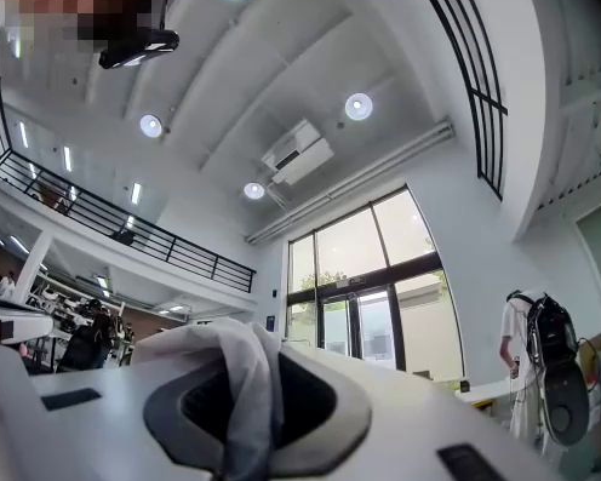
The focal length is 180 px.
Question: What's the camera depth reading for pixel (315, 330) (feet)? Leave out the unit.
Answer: 13

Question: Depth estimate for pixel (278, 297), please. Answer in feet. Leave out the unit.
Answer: 16

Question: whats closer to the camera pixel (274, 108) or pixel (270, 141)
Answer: pixel (274, 108)

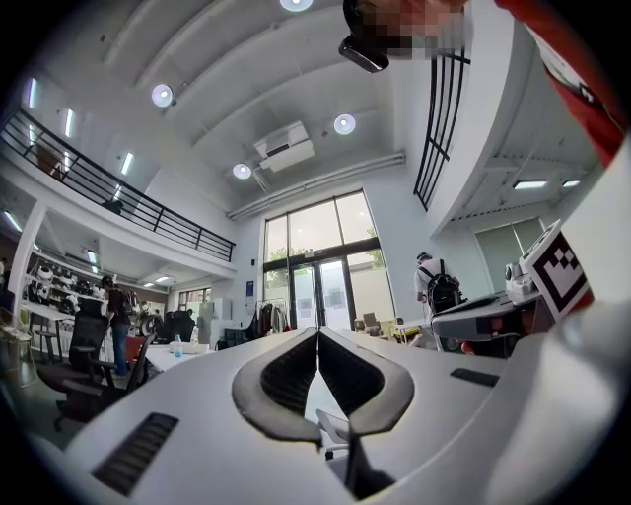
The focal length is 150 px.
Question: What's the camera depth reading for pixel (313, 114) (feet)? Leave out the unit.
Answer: 11

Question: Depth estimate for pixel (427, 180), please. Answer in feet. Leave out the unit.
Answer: 9

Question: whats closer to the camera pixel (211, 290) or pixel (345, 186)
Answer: pixel (345, 186)

